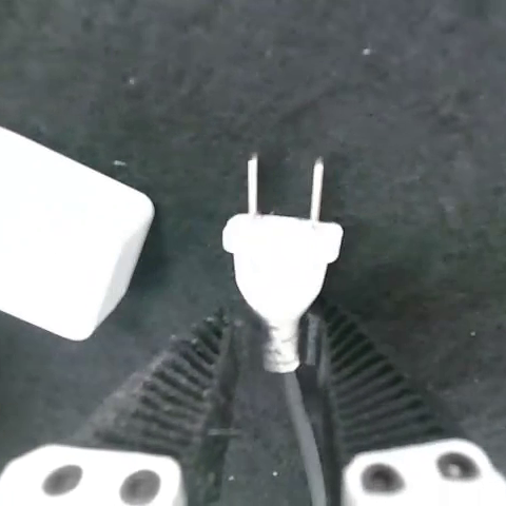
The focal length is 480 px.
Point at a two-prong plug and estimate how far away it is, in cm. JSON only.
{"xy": [280, 248], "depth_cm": 9.9}
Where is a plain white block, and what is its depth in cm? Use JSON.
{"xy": [43, 254], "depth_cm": 9.0}
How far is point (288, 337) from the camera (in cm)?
11.2
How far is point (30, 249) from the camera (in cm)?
8.9
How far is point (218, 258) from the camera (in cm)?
10.9
